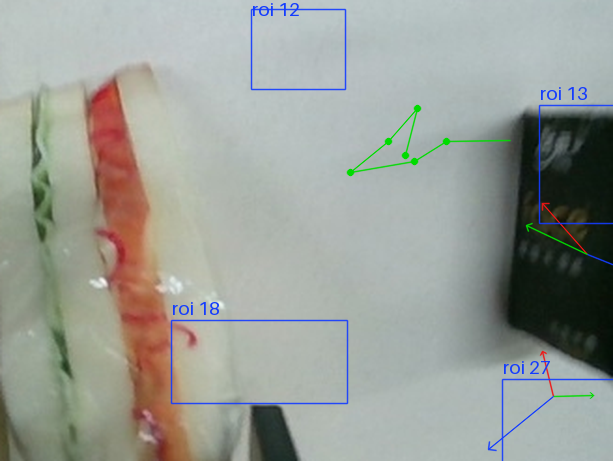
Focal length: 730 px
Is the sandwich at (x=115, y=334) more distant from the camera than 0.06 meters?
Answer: Yep.
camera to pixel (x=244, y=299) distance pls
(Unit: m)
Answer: Approximately 0.234 meters.
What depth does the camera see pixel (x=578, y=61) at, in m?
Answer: Approximately 0.258 meters.
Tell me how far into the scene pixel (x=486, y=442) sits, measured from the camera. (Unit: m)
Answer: Approximately 0.267 meters.
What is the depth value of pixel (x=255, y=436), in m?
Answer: Approximately 0.146 meters.
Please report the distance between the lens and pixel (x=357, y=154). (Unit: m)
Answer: Approximately 0.238 meters.
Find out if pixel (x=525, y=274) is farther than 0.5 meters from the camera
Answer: Nope.
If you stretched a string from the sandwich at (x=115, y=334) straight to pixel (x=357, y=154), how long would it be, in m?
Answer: Approximately 0.115 meters.
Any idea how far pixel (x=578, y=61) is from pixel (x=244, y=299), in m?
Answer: Approximately 0.141 meters.
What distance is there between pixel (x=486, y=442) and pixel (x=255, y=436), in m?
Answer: Approximately 0.144 meters.
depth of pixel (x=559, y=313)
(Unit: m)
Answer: Approximately 0.236 meters.
